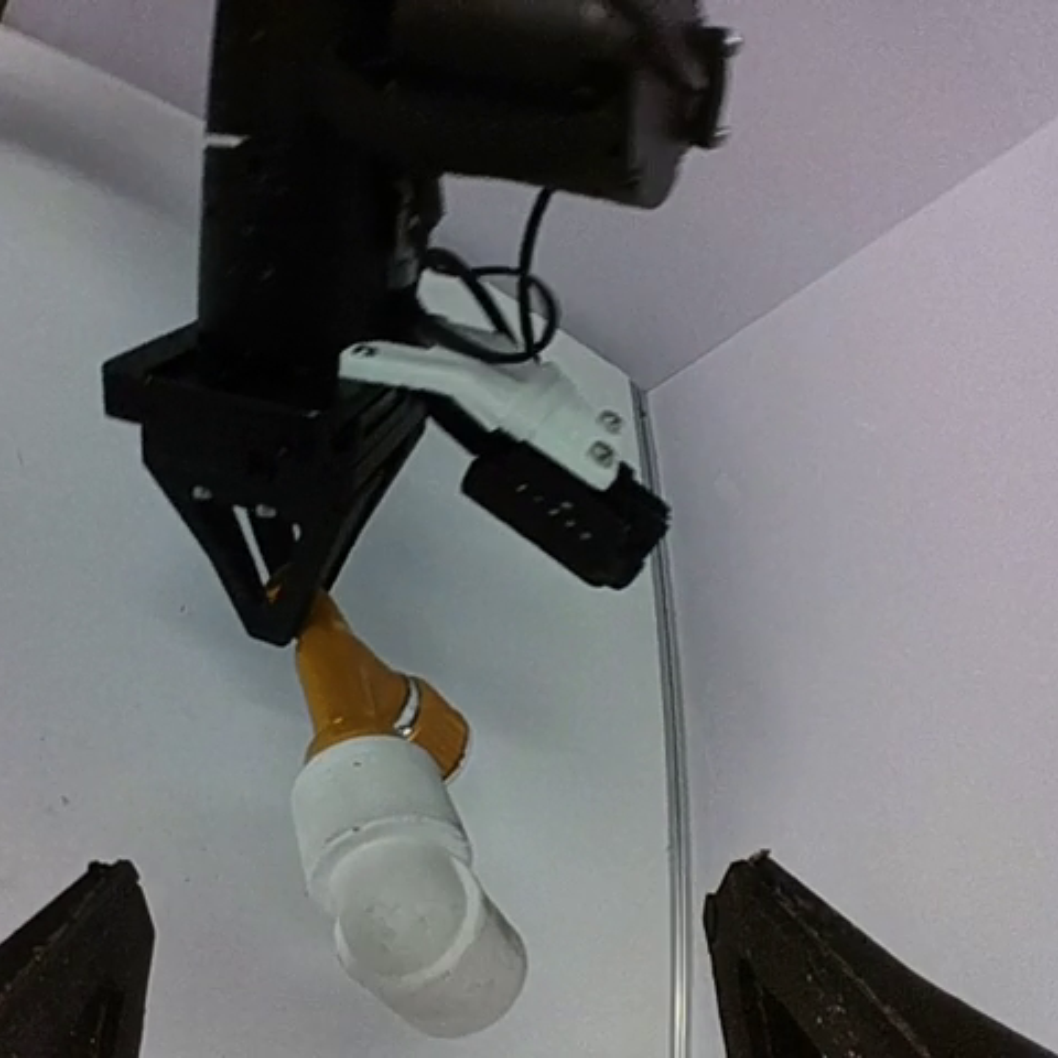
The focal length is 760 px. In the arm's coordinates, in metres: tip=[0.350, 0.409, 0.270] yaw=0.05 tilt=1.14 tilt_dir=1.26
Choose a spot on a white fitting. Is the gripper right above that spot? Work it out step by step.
White fitting: pixel (424, 937)
Going straight down, the gripper lands at: (58, 907)
Error right in the picture ≈ 0.027 m
Error up in the picture ≈ -0.003 m
Picture right, in the arm's axes = (cos(yaw), sin(yaw)) = (cos(0.05), sin(0.05)) = (0.999, 0.050)
Picture up, in the arm's axes = (-sin(yaw), cos(yaw)) = (-0.050, 0.999)
Move = error right * picture right + error up * picture up = 0.027 * (0.999, 0.050) + (-0.003) * (-0.050, 0.999) = (0.027, -0.002) m
New position = tip + move = (0.350, 0.409) + (0.027, -0.002) = (0.377, 0.407) m
Distance to move = sqrt(0.027^2 + (-0.002)^2) = 0.027 m
Lined up (within 0.02 m)? 0.027 >= 0.02, so no
